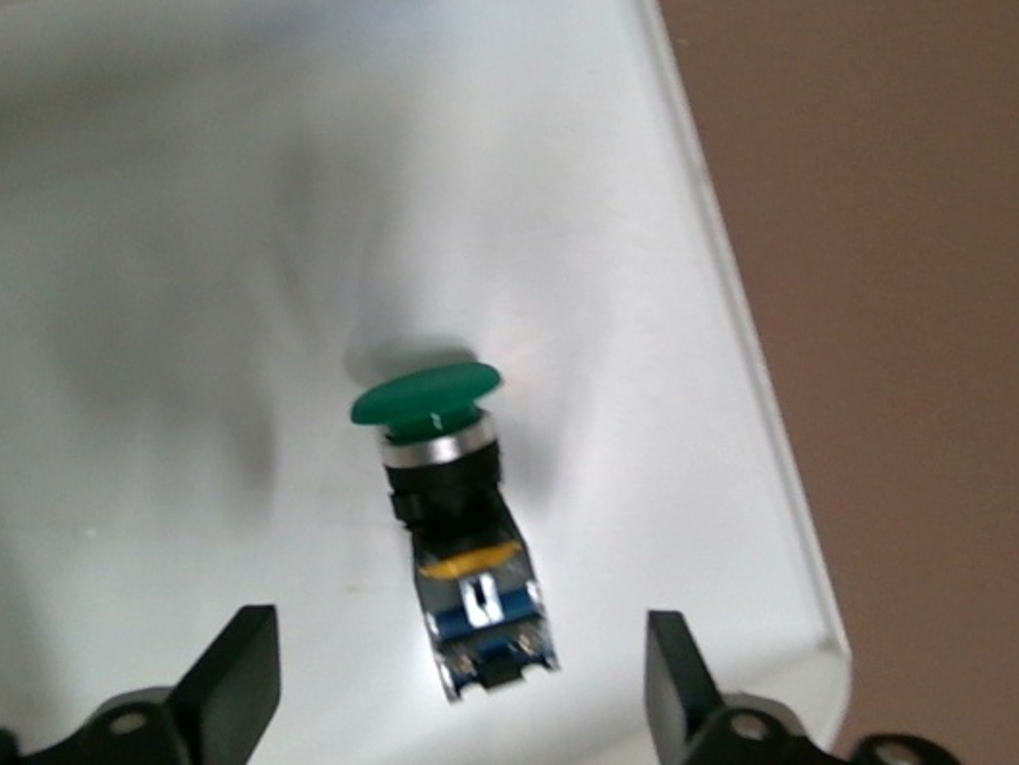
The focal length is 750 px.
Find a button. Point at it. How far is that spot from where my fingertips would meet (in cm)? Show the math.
Where the fingertips would meet: at (468, 638), depth: about 16.4 cm
Button: at (451, 534), depth: about 20.5 cm
Forward = object depth - fingertip depth = 20.5 - 16.4 = 4.1 cm
Right of the fingertips: about -0.7 cm
Down from the fingertips: about -1.4 cm
Distance = sqrt(forward^2 + right^2 + down^2) = sqrt(4.1^2 + (-0.7)^2 + (-1.4)^2) = 4.4 cm
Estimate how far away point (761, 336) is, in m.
0.28
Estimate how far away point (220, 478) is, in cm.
21.2
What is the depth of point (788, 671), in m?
0.27
